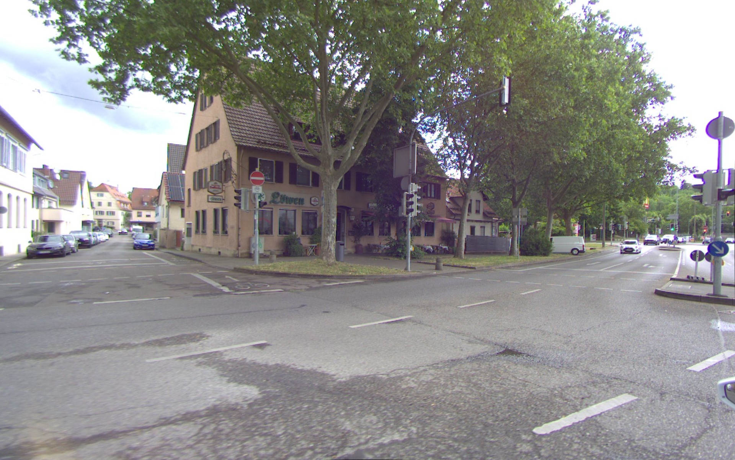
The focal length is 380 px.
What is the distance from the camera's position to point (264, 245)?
23598mm

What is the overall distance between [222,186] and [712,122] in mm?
23122

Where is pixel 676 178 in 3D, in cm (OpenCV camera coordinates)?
(2571, -434, 3162)

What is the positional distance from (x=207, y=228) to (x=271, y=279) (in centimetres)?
1632

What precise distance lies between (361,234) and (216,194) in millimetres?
10463

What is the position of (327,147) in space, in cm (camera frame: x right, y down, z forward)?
(-180, -344, 1574)

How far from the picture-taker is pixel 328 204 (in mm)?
16531

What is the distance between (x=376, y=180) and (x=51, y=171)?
57246 mm

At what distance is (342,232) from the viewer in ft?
89.9

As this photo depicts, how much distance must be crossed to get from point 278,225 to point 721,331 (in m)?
26.8

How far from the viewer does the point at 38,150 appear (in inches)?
1217

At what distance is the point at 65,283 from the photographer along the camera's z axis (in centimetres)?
1109

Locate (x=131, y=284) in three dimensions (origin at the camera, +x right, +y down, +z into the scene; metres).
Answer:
(-6.97, 1.46, 11.02)

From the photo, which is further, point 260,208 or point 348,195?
point 348,195

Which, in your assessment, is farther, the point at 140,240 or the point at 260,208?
the point at 140,240

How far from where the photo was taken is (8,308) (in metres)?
7.49

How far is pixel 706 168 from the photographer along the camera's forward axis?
1044cm

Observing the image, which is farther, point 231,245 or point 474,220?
point 474,220

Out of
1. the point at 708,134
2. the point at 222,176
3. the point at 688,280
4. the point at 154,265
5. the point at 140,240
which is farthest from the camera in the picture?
the point at 140,240

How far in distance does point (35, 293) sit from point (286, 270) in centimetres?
692

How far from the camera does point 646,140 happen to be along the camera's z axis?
2889 cm

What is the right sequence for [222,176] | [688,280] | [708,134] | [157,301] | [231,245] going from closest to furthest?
1. [157,301]
2. [708,134]
3. [688,280]
4. [231,245]
5. [222,176]

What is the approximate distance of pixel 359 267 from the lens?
14843 millimetres
